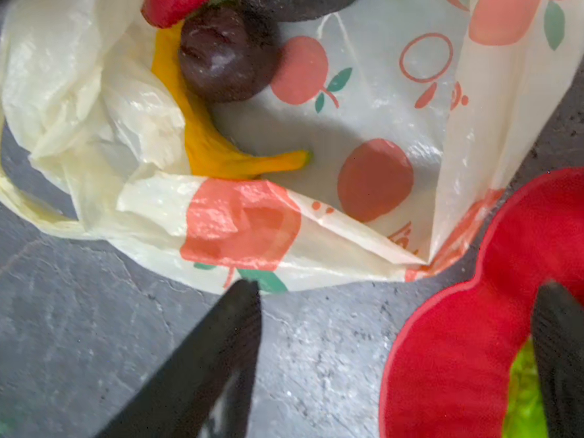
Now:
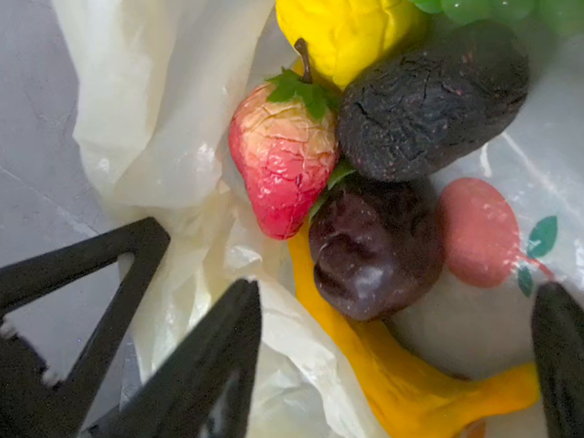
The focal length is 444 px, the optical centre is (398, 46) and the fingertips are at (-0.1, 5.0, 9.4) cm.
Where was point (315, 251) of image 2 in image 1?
[185, 36]
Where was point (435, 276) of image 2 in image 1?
[261, 88]
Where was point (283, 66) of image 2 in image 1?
out of view
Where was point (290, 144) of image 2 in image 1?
out of view
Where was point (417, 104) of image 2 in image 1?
out of view
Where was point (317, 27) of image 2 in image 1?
out of view
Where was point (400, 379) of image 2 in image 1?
[214, 139]
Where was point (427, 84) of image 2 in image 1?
out of view
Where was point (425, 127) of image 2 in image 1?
out of view
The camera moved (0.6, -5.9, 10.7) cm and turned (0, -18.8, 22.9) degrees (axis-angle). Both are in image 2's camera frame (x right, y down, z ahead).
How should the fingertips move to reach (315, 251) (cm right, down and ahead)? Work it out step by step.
Same point in image 1: (185, 36)
Lens distortion: small
Corrected for the turn = (185, 36) rotated by (0, 18.8, -22.9) degrees = (353, 86)
Parallax in y = 86 - 251 = -165 px
Pixels from centre = 86 - 46 = 40 px
Depth = (focal length * move down - pixels from centre * move ahead) / parallax = (444 * (-5.9) - 40 * 10.7) / (-165) = (-2619.6 - 428) / (-165) = -3047.6 / (-165) = 18.5 cm
Right of the camera: about -3.5 cm
Down from the camera: about 8.0 cm
From the fingertips = (right, down, depth) - fingertips = (-3.5, 8.0, 18.5) - (-0.1, 5.0, 9.4) = (-3.4, 3.0, 9.1) cm
Between the fingers? no
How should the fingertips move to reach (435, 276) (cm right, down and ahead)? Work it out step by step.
Same point in image 1: (261, 88)
Lens distortion: small
Corrected for the turn = (261, 88) rotated by (0, 18.8, -22.9) degrees = (433, 106)
Parallax in y = 106 - 276 = -170 px
Pixels from centre = 106 - 46 = 60 px
Depth = (focal length * move down - pixels from centre * move ahead) / parallax = (444 * (-5.9) - 60 * 10.7) / (-170) = (-2619.6 - 642) / (-170) = -3261.6 / (-170) = 19.2 cm
Right of the camera: about 1.6 cm
Down from the camera: about 9.3 cm
From the fingertips = (right, down, depth) - fingertips = (1.6, 9.3, 19.2) - (-0.1, 5.0, 9.4) = (1.7, 4.3, 9.8) cm
Between the fingers? no
